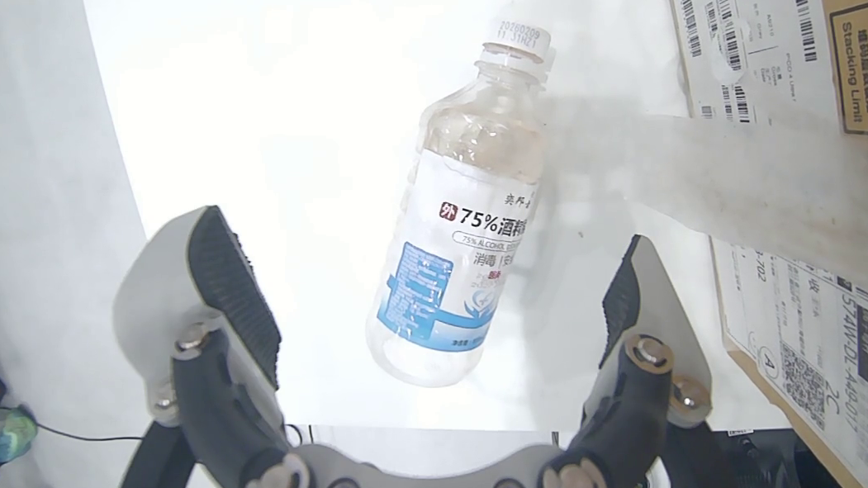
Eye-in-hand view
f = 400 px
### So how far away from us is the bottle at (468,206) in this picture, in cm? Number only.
17.0

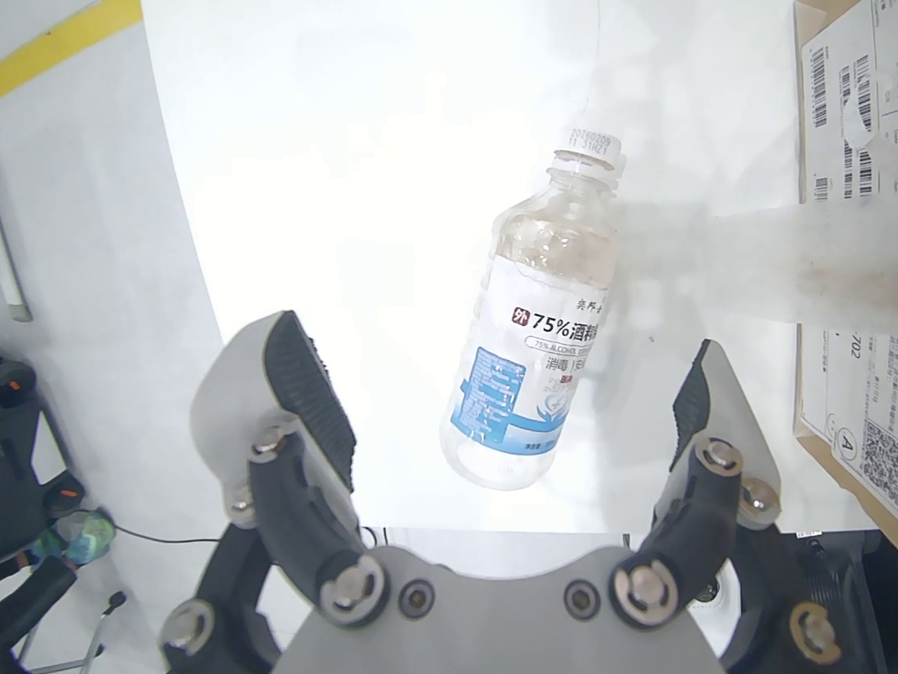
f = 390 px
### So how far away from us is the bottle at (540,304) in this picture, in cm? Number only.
16.9

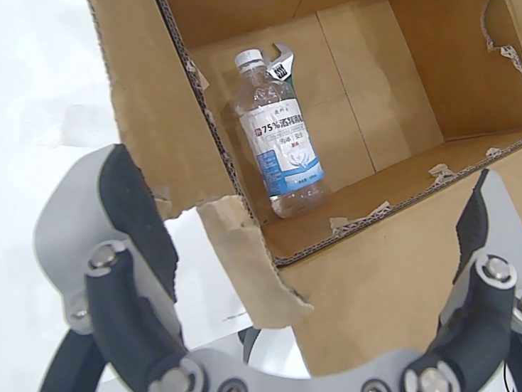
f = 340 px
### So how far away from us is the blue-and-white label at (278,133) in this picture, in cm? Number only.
34.7

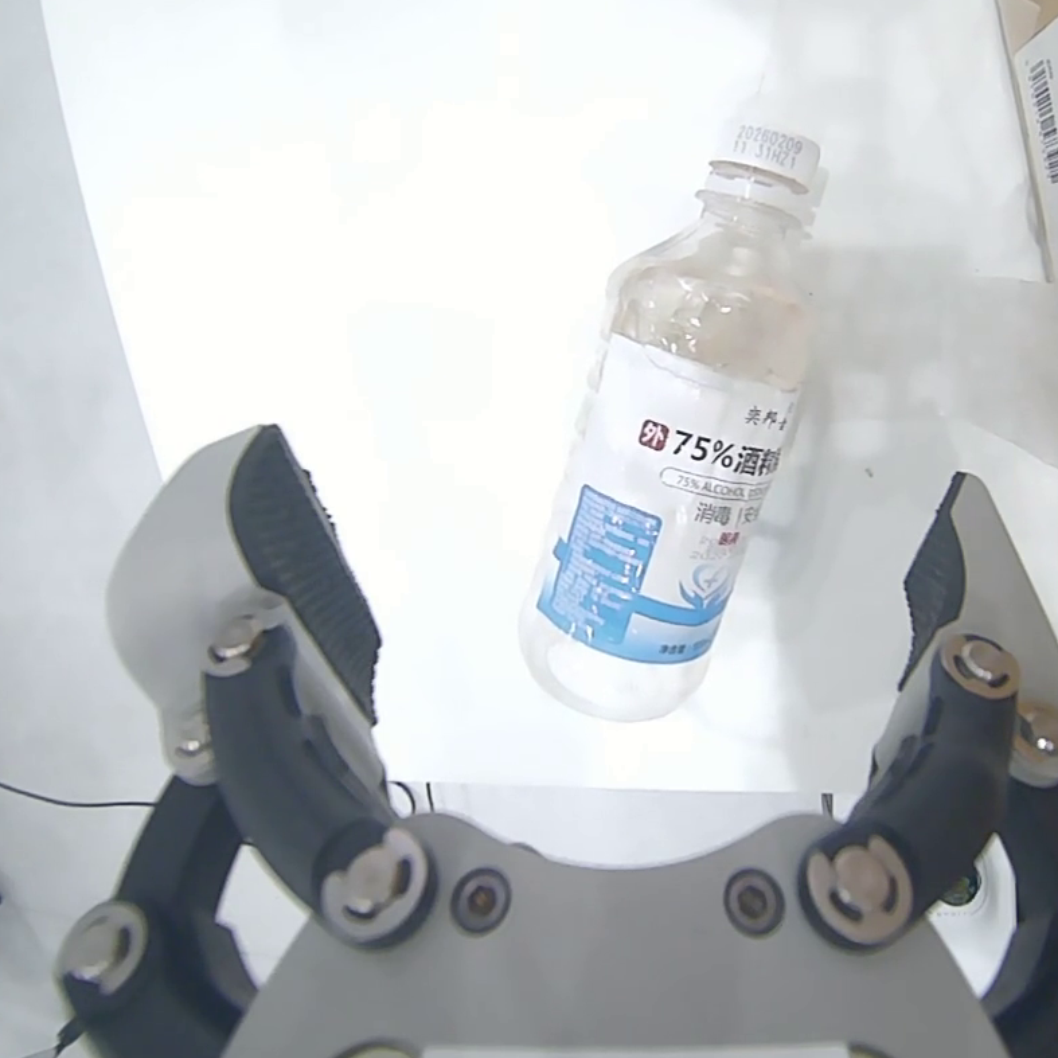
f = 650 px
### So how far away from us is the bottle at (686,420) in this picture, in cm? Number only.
17.0

